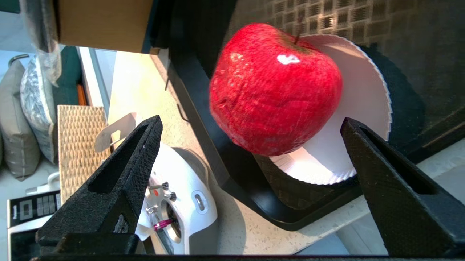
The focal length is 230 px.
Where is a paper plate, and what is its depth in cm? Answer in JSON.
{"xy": [317, 164], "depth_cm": 17.6}
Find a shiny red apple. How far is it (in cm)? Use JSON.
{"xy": [277, 81], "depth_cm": 11.9}
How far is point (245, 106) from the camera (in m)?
0.128
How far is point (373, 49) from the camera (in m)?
0.143
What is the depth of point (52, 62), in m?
0.293
